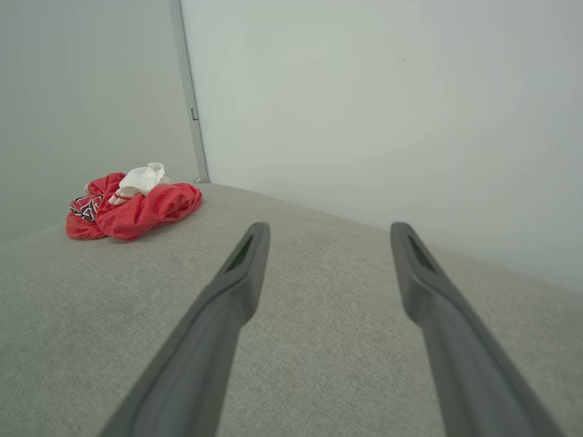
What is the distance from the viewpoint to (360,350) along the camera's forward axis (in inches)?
10.09

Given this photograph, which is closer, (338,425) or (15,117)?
(338,425)

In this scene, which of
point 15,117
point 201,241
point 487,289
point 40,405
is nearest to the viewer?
point 40,405

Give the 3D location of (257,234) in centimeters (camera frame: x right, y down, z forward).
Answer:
(-1.1, 0.5, 10.3)

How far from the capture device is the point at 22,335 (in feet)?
1.006

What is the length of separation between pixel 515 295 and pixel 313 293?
0.756 feet

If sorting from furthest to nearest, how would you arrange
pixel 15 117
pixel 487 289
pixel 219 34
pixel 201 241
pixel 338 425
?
pixel 219 34, pixel 15 117, pixel 201 241, pixel 487 289, pixel 338 425

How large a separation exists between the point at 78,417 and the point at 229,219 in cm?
31.2

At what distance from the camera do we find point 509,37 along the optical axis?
420 mm

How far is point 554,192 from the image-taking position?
442 mm

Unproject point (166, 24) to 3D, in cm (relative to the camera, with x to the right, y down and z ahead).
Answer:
(-34.5, -53.7, 85.3)

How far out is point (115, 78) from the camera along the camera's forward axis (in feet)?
2.626

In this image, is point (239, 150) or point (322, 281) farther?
point (239, 150)

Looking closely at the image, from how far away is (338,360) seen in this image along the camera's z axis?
0.249 meters

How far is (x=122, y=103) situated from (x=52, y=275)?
0.596 meters

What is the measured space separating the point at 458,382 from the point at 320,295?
10.55 inches

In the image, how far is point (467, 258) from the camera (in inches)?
15.55

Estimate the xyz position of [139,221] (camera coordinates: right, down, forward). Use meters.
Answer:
(-0.203, 0.004, 0.430)

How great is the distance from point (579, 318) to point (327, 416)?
0.284m

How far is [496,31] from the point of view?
16.86 inches

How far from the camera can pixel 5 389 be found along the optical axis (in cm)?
25.9

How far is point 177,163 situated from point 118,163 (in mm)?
170

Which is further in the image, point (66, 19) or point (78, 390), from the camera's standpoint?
point (66, 19)
